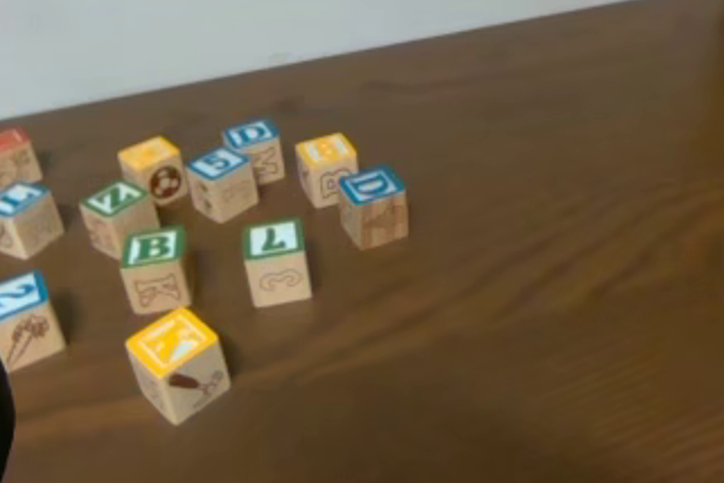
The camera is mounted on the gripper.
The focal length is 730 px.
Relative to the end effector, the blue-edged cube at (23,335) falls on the left.
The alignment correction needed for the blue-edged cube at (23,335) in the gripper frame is 16.1 cm to the left and 14.7 cm down.
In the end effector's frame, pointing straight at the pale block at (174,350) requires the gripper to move down.
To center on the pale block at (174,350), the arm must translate left.
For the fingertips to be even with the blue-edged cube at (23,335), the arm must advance 19.7 cm.
